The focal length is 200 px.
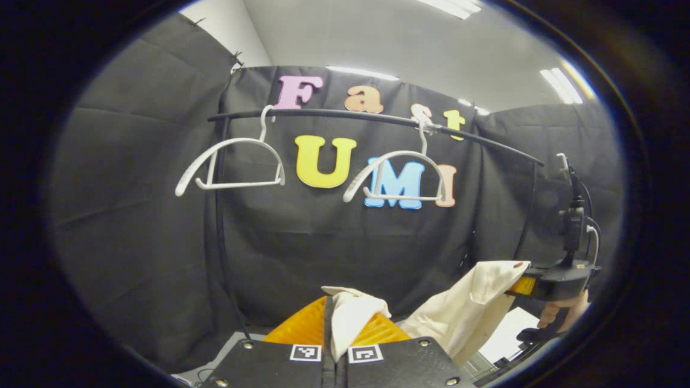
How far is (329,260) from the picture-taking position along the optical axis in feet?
3.427

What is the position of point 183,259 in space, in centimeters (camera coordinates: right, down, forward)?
(-80.7, 36.3, 66.0)

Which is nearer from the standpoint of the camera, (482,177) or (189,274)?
(189,274)

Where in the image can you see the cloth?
[468,307]

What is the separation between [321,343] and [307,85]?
1.335m

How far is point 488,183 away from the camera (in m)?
1.163

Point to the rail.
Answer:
[372, 117]

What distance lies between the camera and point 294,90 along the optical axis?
40.77 inches

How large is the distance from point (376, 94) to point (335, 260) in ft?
4.033

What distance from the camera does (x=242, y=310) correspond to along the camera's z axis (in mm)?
946

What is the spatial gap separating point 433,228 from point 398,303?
70.4 centimetres

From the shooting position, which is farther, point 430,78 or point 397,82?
point 430,78

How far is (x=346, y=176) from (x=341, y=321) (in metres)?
1.022

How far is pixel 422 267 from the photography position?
47.05 inches

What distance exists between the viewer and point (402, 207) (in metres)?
1.124

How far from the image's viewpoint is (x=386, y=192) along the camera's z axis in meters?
1.120

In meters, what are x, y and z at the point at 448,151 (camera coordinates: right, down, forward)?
(0.737, -0.345, 1.197)

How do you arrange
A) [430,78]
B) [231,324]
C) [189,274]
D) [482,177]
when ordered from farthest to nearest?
[430,78], [482,177], [231,324], [189,274]

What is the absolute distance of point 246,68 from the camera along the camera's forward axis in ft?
3.108
